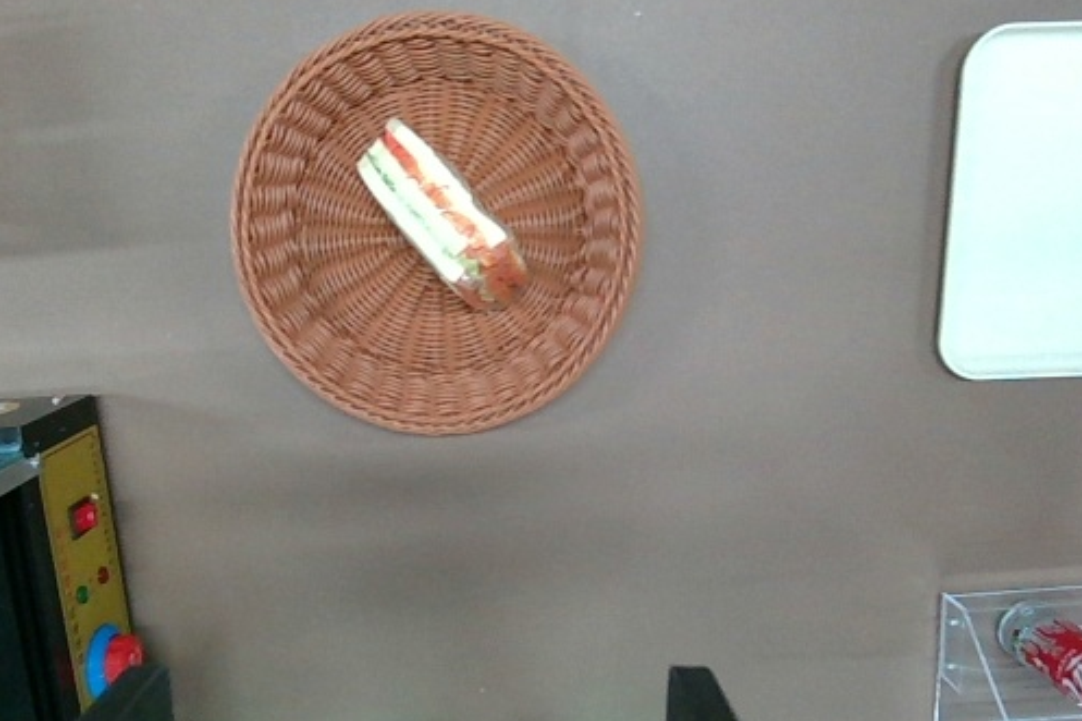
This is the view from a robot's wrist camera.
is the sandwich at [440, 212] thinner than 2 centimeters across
no
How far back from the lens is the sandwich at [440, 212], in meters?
The sandwich at [440, 212] sits about 0.548 meters away.
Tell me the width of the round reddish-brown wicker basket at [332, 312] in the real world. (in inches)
About 11.5 inches.
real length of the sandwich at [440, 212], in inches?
Roughly 5.8 inches at its longest.
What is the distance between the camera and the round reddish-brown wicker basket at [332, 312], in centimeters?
65.4 centimeters.
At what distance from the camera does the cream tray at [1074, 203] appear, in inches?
25.4 inches, roughly.
